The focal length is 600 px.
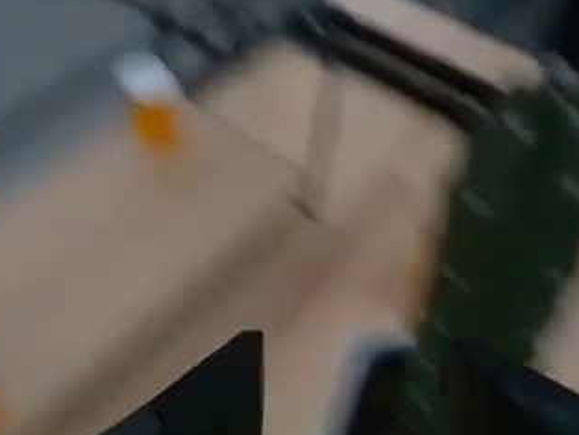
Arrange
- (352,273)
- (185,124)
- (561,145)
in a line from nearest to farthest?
(561,145) → (352,273) → (185,124)

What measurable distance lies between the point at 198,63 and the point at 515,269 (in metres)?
0.60

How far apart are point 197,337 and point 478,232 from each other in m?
0.36

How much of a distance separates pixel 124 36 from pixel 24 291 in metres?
1.95

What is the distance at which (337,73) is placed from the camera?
30.23 inches

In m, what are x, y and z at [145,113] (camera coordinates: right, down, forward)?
(-0.132, -0.094, 0.562)

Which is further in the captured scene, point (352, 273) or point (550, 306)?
point (352, 273)

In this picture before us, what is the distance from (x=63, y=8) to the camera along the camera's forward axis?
2.33 m

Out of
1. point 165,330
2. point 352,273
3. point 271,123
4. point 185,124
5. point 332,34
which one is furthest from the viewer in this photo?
point 332,34

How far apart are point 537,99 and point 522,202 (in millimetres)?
33

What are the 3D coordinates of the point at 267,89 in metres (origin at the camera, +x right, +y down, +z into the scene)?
(-0.026, -0.152, 0.735)

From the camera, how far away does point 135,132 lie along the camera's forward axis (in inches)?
24.04

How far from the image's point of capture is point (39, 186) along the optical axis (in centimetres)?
55.7

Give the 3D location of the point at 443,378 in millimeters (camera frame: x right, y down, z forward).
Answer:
(68, 71, 259)

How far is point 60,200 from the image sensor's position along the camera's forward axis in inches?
21.57

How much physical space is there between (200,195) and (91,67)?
5.715 feet

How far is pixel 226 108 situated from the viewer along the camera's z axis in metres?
0.71

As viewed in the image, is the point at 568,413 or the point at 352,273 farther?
the point at 352,273

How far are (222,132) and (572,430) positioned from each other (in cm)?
57.2

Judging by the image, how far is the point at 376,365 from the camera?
36.5cm

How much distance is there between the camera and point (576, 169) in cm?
18.4

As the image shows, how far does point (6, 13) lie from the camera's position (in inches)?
89.85

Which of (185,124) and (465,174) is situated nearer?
(465,174)
